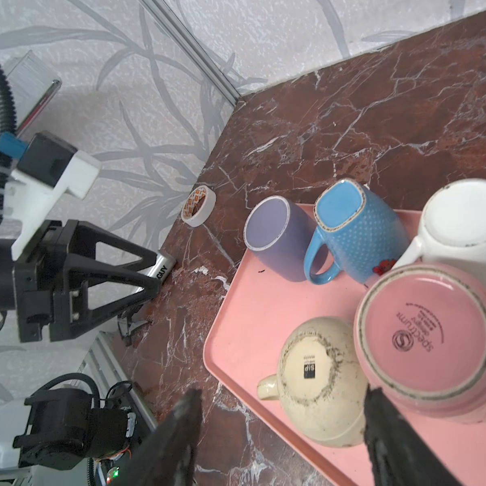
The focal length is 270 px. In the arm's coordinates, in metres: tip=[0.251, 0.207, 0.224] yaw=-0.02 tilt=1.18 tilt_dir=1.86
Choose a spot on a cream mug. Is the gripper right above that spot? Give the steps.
Cream mug: pixel (321, 379)
Going straight down, the gripper lands at: (423, 426)
Offset right in the picture ≈ -0.048 m
Offset up in the picture ≈ 0.028 m
Picture right, in the arm's axes = (cos(yaw), sin(yaw)) = (cos(-0.02), sin(-0.02)) = (1.000, -0.020)
Picture up, in the arm's axes = (-sin(yaw), cos(yaw)) = (0.020, 1.000)
Move = offset right · picture right + offset up · picture up = -0.048 · (1.000, -0.020) + 0.028 · (0.020, 1.000) = (-0.047, 0.029) m
Goal = tip + move = (0.251, 0.207) + (-0.047, 0.029) = (0.204, 0.236) m
Length of the move = √((-0.047)² + 0.029²) = 0.055 m
Lined up (within 0.02 m)? 0.055 ≥ 0.02, so no
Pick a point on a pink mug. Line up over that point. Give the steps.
Pink mug: pixel (426, 336)
Going straight down, the gripper lands at: (423, 426)
Offset right in the picture ≈ 0.038 m
Offset up in the picture ≈ 0.038 m
Picture right, in the arm's axes = (cos(yaw), sin(yaw)) = (cos(-0.02), sin(-0.02)) = (1.000, -0.020)
Picture up, in the arm's axes = (-sin(yaw), cos(yaw)) = (0.020, 1.000)
Move = offset right · picture right + offset up · picture up = 0.038 · (1.000, -0.020) + 0.038 · (0.020, 1.000) = (0.039, 0.037) m
Goal = tip + move = (0.251, 0.207) + (0.039, 0.037) = (0.290, 0.244) m
Length of the move = √(0.039² + 0.037²) = 0.054 m
Already lined up (within 0.02 m)? 0.054 ≥ 0.02, so no
